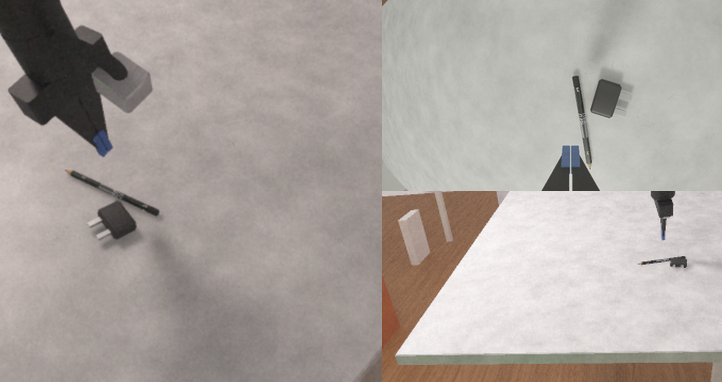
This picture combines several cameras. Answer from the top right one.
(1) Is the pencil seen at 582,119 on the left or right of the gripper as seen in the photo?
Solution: right
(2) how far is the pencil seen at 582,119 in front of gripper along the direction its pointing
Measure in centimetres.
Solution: about 6.2 cm
